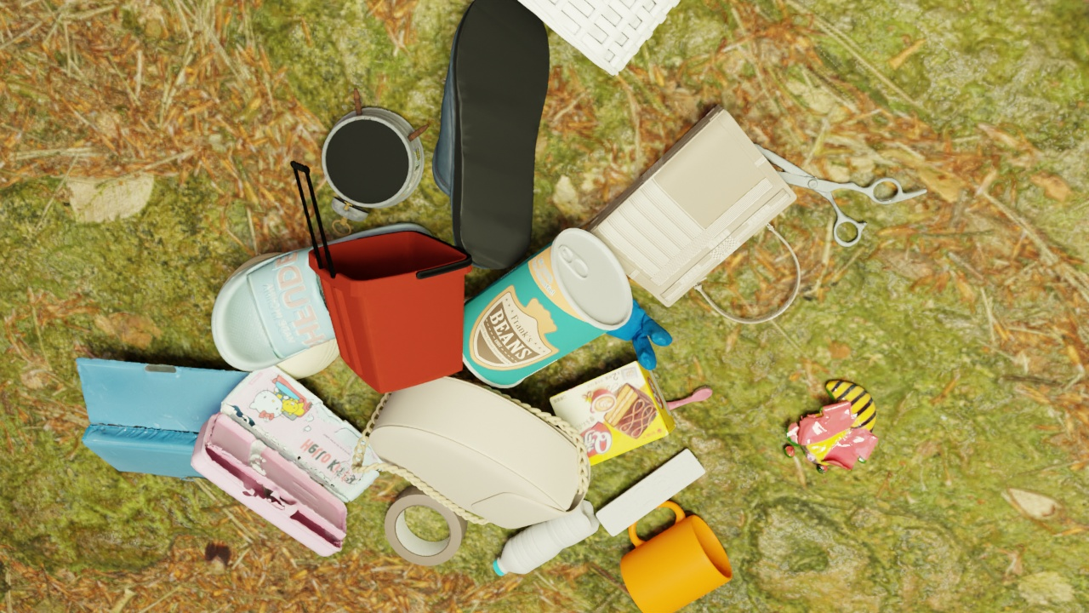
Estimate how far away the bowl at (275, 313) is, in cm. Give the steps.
Edge pixels: (296, 250), (296, 378)
Actual span ≈ 14.2 cm
Span in the image = 378 - 250 = 128 px
Focal length ≈ 780 px
Depth = focal length × actual span / span in the image = 780 × 14.2 / 128 = 86.5 cm
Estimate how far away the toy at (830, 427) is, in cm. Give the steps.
Edge pixels: (786, 436), (876, 436)
Actual span ≈ 9.3 cm
Span in the image = 876 - 786 = 90 px
Depth = focal length × actual span / span in the image = 780 × 9.3 / 90 = 80.6 cm
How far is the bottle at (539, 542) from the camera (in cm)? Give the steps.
Edge pixels: (494, 570), (594, 510)
Actual span ≈ 13.4 cm
Span in the image = √((594 - 494)² + (570 - 510)²) = 117 px
Depth = focal length × actual span / span in the image = 780 × 13.4 / 117 = 89.3 cm
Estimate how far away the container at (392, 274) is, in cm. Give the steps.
Edge pixels: (307, 167), (375, 390)
Actual span ≈ 21.2 cm
Span in the image = √((375 - 307)² + (390 - 167)²) = 233 px
Depth = focal length × actual span / span in the image = 780 × 21.2 / 233 = 71.0 cm
